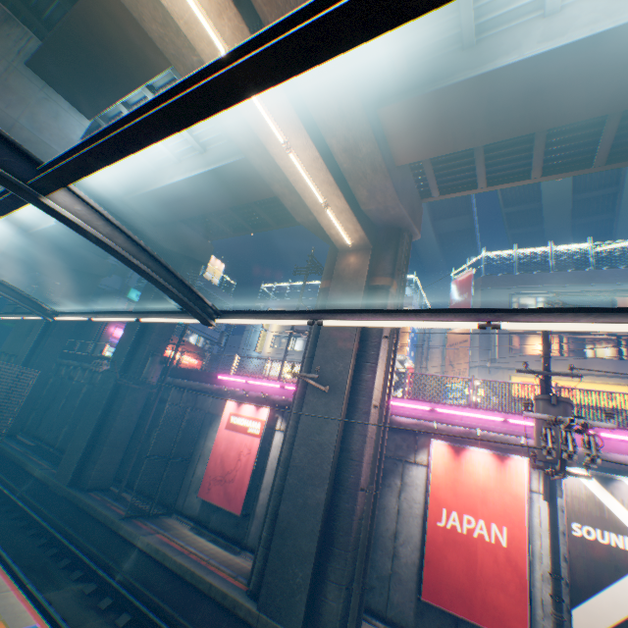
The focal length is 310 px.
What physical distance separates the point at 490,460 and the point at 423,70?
11654 millimetres

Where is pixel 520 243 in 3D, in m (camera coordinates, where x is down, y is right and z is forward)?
(-8.25, 24.30, 36.94)

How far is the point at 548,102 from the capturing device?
26.2 ft

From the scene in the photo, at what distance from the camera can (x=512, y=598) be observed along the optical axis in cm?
818

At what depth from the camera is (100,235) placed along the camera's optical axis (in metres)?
4.22

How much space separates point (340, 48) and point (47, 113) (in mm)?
14183

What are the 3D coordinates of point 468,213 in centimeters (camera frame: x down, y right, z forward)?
(-1156, 1776, 3609)

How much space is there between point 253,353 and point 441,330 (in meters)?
20.0

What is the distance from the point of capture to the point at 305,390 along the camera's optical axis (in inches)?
466

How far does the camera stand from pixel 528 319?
346 cm

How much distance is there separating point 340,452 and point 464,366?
15668 mm

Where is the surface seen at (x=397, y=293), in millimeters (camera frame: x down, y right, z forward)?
(-778, 3244, 12141)

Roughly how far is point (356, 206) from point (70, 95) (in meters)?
10.8

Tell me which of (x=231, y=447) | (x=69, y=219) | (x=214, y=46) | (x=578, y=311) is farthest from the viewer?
(x=231, y=447)

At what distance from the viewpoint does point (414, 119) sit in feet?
29.9

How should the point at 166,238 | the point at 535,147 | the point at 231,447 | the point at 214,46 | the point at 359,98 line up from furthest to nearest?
the point at 166,238 → the point at 231,447 → the point at 535,147 → the point at 359,98 → the point at 214,46

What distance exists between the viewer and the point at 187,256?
65.2ft

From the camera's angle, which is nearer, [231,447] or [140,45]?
[140,45]

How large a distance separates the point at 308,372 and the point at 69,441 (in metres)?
20.6

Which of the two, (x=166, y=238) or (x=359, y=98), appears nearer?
(x=359, y=98)

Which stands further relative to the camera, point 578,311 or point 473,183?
point 473,183

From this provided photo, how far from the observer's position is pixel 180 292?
5.32 meters

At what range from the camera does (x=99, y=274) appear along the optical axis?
27922mm
